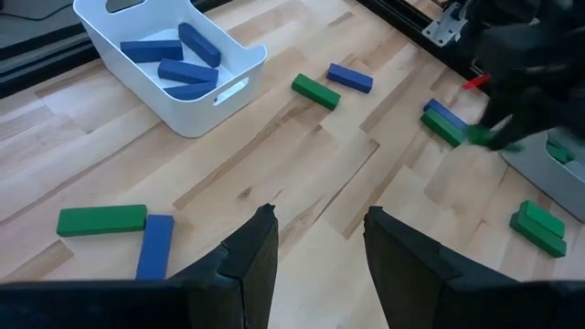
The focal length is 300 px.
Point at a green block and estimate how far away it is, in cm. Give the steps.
Location: (116, 218)
Endpoints: (101, 206), (102, 233)
Size in pixels = √((102 − 101)² + (233 − 206)²) = 27 px
Physical size ≈ 2.7 cm
Distance from the camera = focal length × physical size ÷ size in pixels = 300 × 2.7 ÷ 27 = 30.0 cm
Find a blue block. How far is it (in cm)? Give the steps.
Location: (155, 250)
Endpoints: (141, 245), (169, 250)
Size in pixels = √((169 − 141)² + (250 − 245)²) = 28 px
Physical size ≈ 2.7 cm
Distance from the camera = focal length × physical size ÷ size in pixels = 300 × 2.7 ÷ 28 = 28.9 cm
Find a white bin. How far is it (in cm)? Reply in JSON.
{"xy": [149, 21], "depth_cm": 41.1}
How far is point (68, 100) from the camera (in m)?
0.355
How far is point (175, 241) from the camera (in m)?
0.309
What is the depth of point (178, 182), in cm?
34.0
